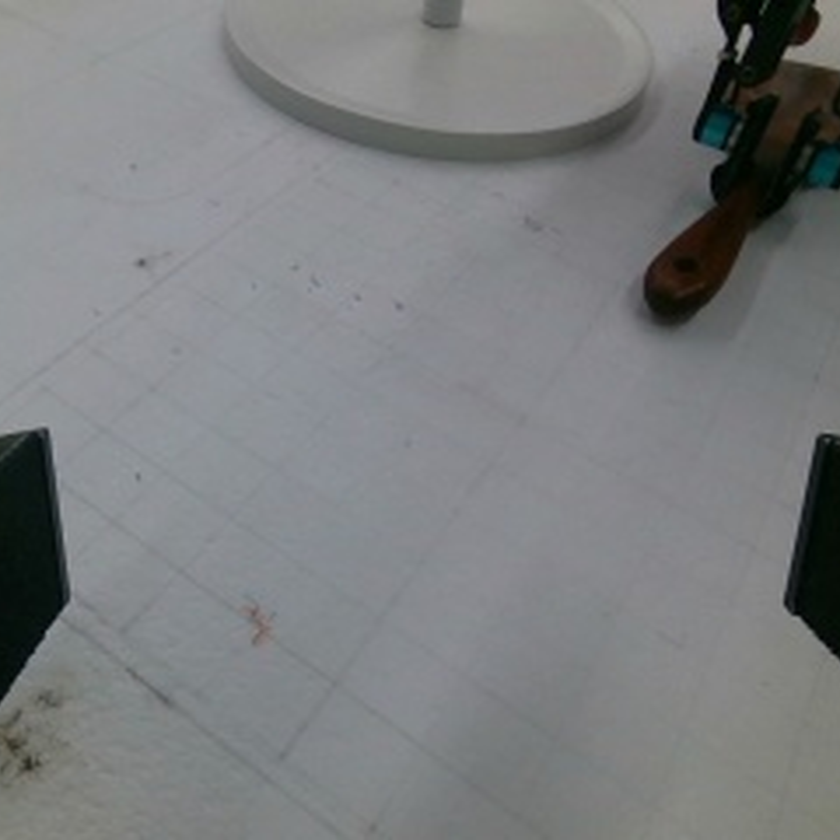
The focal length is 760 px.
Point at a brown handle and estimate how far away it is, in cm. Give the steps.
Location: (687, 271)
Endpoints: (690, 228), (729, 267)
Apparent size = √((729 − 690)² + (267 − 228)²) = 55 px
Physical size ≈ 2.1 cm
Depth = focal length × physical size / apparent size = 760 × 2.1 / 55 = 29.0 cm
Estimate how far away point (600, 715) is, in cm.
17.6
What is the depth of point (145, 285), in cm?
25.5
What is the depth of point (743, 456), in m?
0.23
